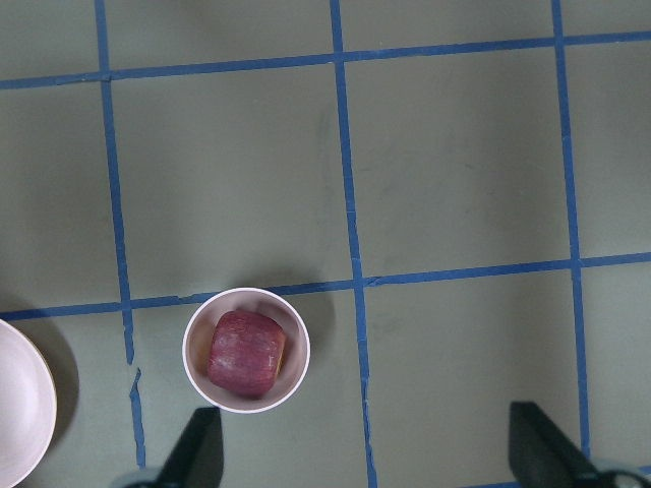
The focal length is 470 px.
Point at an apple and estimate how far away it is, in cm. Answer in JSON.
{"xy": [247, 346], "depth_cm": 44.6}
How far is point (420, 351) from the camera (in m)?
0.508
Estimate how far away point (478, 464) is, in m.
0.512
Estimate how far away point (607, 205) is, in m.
0.513
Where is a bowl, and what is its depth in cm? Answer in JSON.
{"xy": [256, 300], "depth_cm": 47.5}
